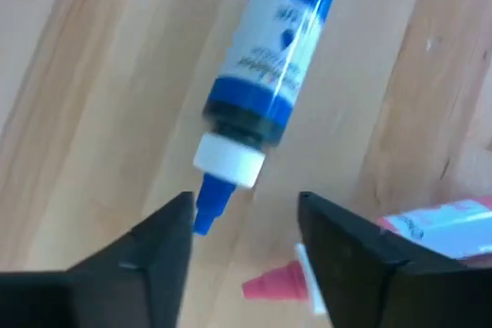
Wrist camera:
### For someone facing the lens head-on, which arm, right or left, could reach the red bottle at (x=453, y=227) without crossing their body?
Left.

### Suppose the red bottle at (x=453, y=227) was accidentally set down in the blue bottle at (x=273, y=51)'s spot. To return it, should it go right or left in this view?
Right.

